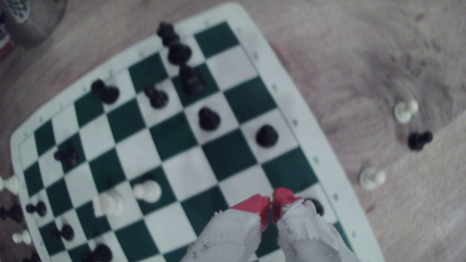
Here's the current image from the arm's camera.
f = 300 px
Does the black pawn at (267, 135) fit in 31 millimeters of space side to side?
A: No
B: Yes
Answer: B
